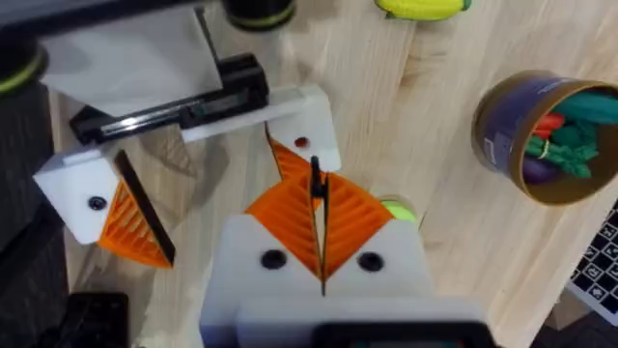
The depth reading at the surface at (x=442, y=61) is 40.3 cm.
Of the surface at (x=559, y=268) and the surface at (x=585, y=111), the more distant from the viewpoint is the surface at (x=559, y=268).
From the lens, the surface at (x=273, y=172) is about 42.5 cm away.
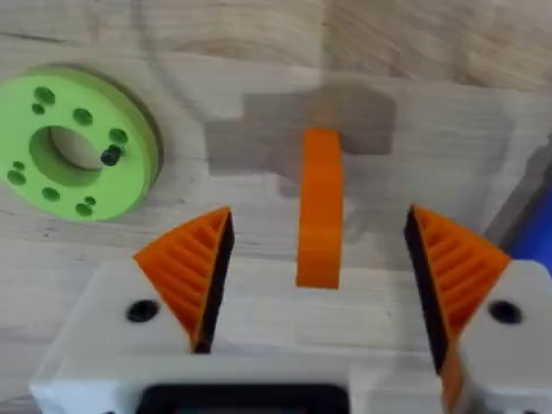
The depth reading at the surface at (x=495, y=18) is 19.9 cm.
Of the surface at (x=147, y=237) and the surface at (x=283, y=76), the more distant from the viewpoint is the surface at (x=147, y=237).
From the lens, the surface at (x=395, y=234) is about 27.7 cm away.
